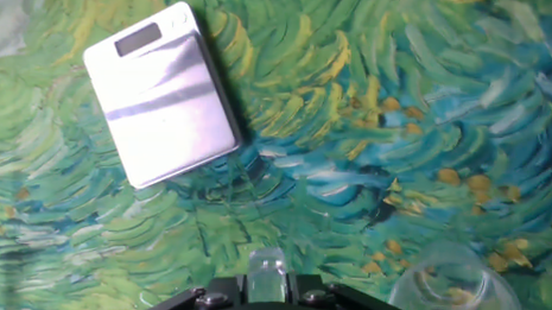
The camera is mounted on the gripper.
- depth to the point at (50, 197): 488 mm.
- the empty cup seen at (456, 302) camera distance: 400 mm.
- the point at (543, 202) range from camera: 380 mm.
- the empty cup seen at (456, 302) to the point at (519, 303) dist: 43 mm.
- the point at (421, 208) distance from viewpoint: 402 mm.
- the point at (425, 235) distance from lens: 403 mm.
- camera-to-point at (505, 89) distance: 380 mm.
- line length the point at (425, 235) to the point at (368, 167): 66 mm.
